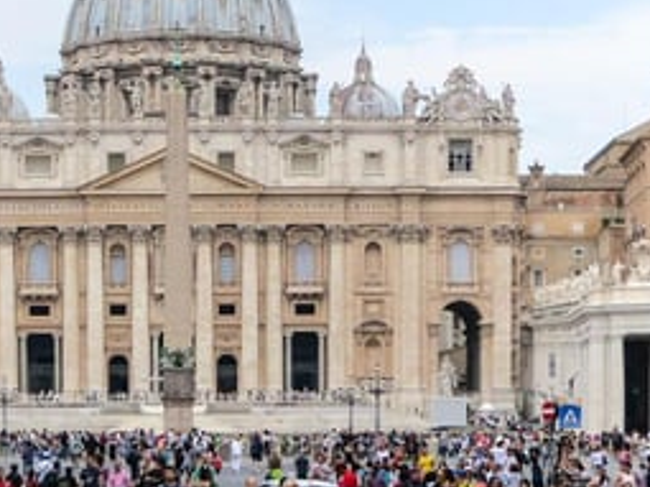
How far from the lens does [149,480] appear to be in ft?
145

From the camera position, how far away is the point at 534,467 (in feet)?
163

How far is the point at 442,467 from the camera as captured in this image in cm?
4765

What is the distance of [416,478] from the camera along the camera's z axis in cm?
4186
